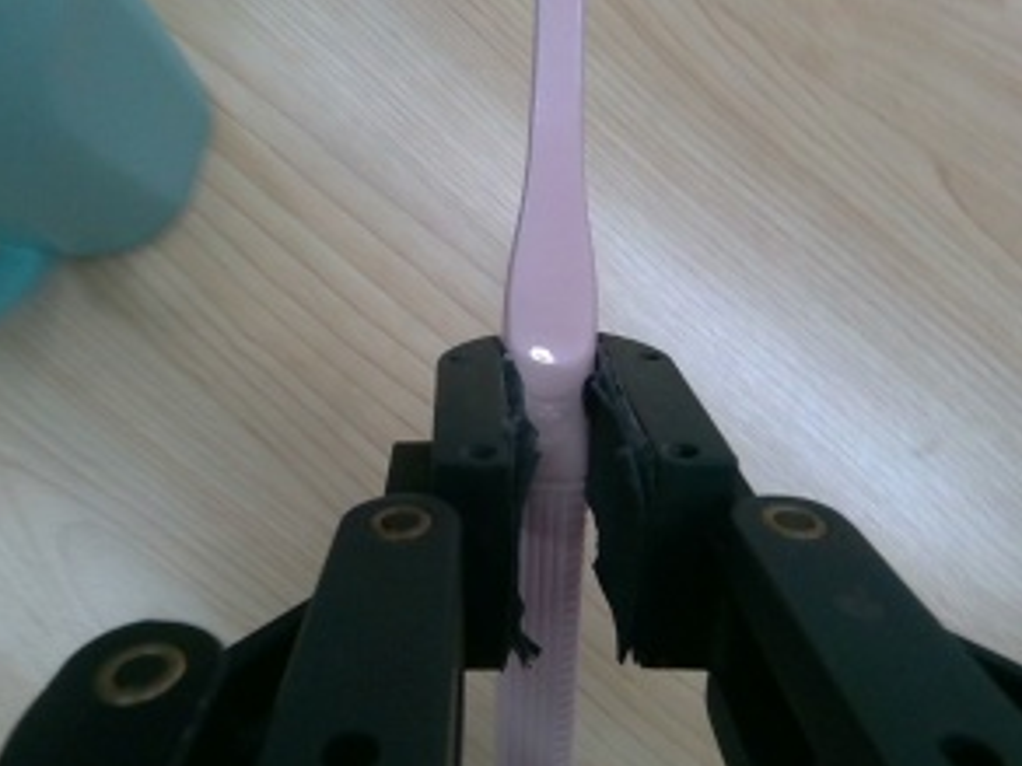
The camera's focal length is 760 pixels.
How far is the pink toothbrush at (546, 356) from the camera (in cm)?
9.4
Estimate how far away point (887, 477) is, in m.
0.198
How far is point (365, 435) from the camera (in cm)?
21.3
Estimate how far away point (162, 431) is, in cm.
21.9
